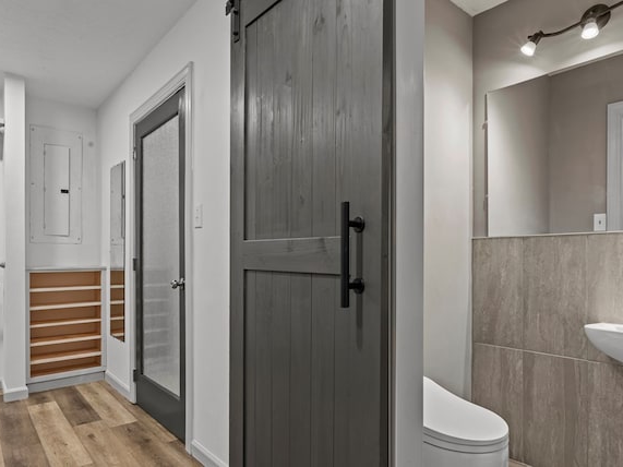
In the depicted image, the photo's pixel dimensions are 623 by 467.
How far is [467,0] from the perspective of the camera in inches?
92.2

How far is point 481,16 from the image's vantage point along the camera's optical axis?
2443mm

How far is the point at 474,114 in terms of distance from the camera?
2.45 metres

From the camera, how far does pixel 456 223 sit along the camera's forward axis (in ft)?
7.68

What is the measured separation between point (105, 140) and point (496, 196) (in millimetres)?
3348

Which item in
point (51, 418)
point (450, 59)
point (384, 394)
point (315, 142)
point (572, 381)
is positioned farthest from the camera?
point (51, 418)

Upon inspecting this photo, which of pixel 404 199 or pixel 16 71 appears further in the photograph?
pixel 16 71

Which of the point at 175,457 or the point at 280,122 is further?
the point at 175,457

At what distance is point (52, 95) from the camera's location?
3.83m

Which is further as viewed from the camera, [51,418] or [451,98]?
[51,418]

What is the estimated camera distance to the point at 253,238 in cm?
168

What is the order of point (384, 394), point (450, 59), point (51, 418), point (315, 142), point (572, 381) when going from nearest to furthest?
point (384, 394) < point (315, 142) < point (572, 381) < point (450, 59) < point (51, 418)

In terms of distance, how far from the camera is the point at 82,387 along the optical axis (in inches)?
144

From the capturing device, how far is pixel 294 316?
1.43 m

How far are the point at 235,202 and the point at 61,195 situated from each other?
116 inches

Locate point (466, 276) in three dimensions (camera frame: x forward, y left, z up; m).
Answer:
(2.40, -0.88, -0.24)

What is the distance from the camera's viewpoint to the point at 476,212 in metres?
2.43

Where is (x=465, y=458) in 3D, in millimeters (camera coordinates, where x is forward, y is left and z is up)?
(1407, -512, -749)

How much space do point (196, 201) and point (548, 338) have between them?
1956 mm

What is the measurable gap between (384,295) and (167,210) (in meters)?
2.03

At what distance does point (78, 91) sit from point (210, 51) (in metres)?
2.11

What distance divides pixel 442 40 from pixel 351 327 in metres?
1.82

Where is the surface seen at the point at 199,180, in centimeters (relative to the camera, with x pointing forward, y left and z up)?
(235, 61, 29)
